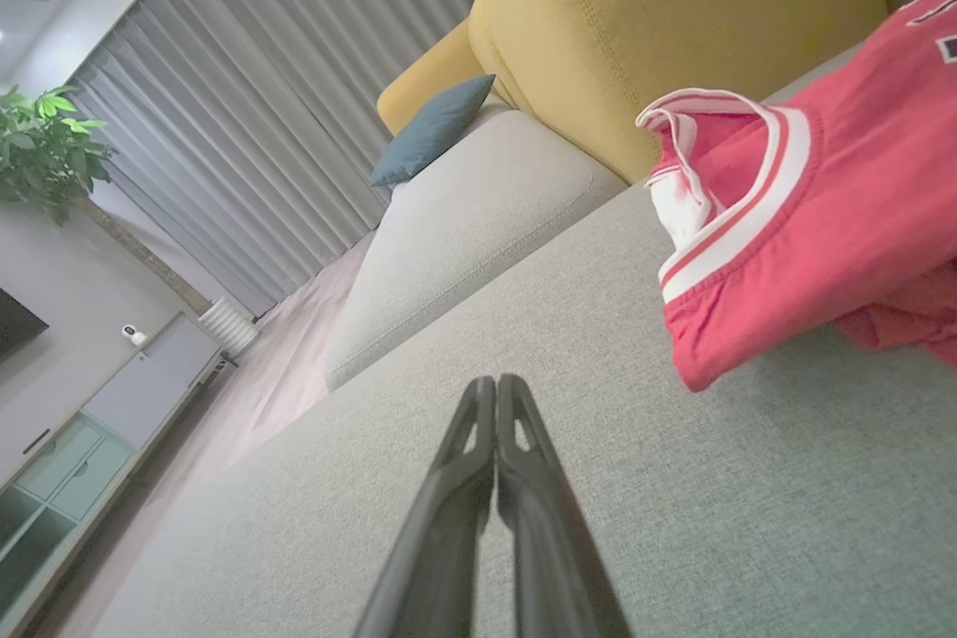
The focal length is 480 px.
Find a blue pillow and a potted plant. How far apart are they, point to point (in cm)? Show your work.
Blue pillow: pixel (427, 137), depth: about 163.8 cm
Potted plant: pixel (33, 144), depth: about 257.1 cm
Difference across the image: about 238.9 cm
Depth difference = 257.1 - 163.8 = 93.3 cm
Straight-line distance = sqrt(difference across the image^2 + depth difference^2) = sqrt(238.9^2 + 93.3^2) = 256.5 cm
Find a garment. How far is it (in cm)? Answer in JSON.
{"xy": [892, 208], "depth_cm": 15.4}
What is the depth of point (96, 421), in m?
2.168
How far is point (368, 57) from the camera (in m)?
3.267
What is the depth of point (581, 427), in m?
0.250
